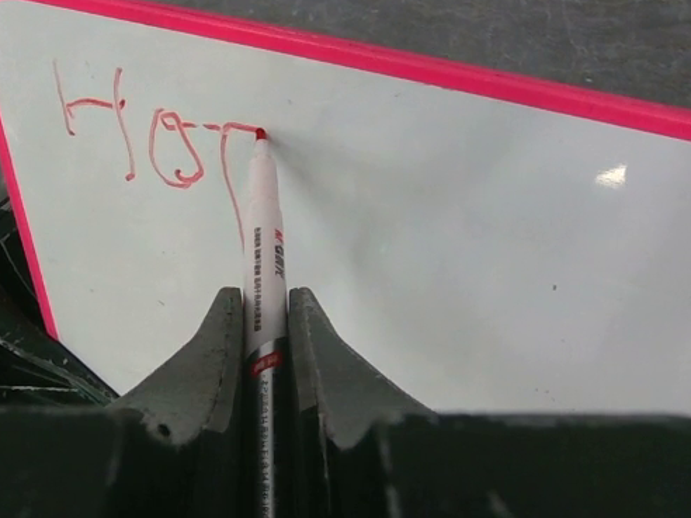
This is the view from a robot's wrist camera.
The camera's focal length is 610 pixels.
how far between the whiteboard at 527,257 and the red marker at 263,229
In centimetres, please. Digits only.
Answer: 8.3
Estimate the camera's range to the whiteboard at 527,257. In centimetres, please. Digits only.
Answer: 18.3
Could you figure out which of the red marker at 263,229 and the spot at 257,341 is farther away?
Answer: red marker at 263,229
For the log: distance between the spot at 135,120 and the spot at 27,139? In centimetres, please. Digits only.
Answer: 5.3
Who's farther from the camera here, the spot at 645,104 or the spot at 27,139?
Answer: spot at 27,139
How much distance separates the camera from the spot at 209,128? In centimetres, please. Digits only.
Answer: 18.6
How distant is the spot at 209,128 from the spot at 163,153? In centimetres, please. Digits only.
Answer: 2.3
